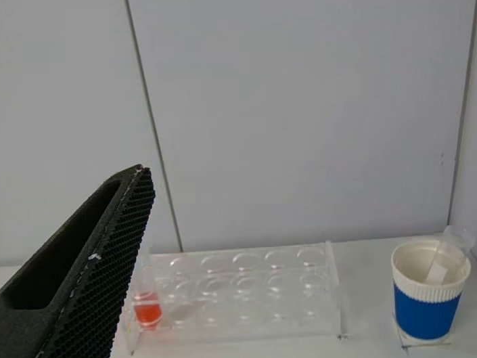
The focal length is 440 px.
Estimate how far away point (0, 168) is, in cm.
57.6
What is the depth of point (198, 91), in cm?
54.0
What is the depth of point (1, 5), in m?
0.482
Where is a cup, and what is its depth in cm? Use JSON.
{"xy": [425, 301], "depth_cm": 43.0}
